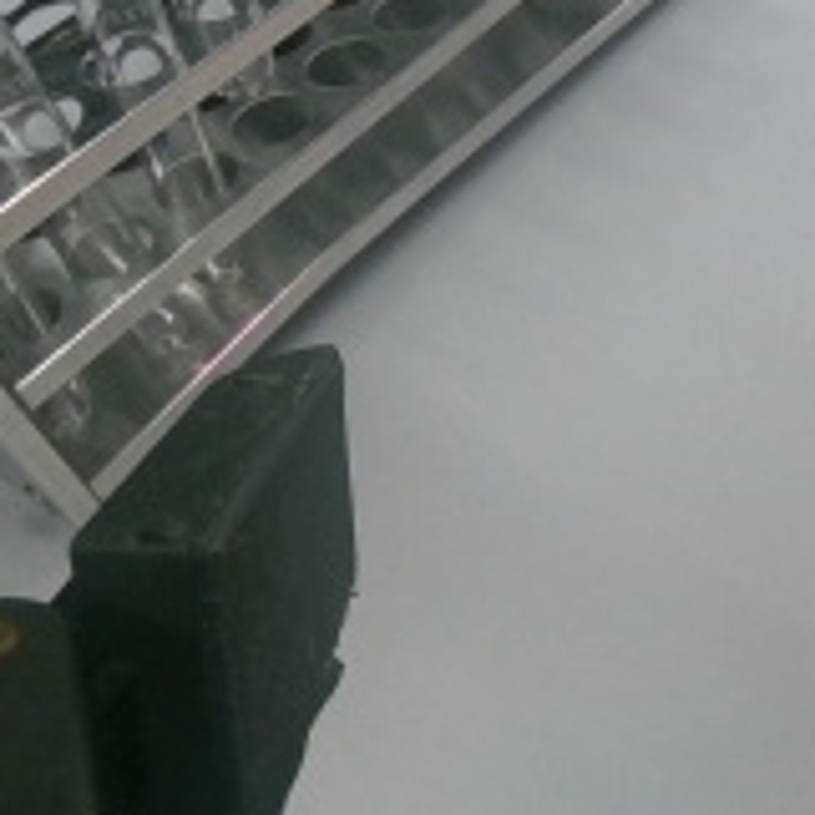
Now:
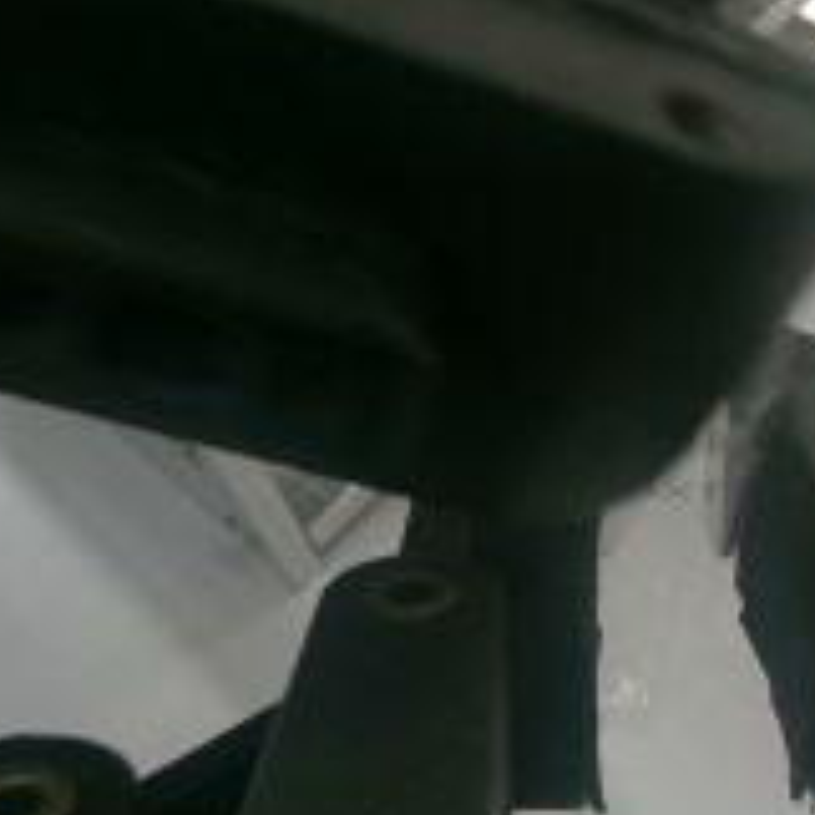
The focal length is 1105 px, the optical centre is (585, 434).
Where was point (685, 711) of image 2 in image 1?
[423, 602]
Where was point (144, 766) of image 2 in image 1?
out of view
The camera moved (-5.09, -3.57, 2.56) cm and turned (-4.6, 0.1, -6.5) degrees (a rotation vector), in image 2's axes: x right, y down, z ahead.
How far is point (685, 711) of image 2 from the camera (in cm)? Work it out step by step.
Same point in image 1: (423, 602)
Lens distortion: small
Corrected for the turn = (423, 602) rotated by (4.6, -0.1, 6.5) degrees = (410, 493)
Shift in x = 410 - 685 = -275 px
Pixels from centre = 410 - 585 = -175 px
Depth = (focal length * move right - pixels from centre * move ahead) / shift = (1105 * (-5.09) - (-175) * 2.56) / (-275) = (-5624.45 - (-448)) / (-275) = -5176.45 / (-275) = 18.8 cm
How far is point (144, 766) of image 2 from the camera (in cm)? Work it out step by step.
Same point in image 1: out of view, so can't triangulate
Depth ~ 18.7 cm
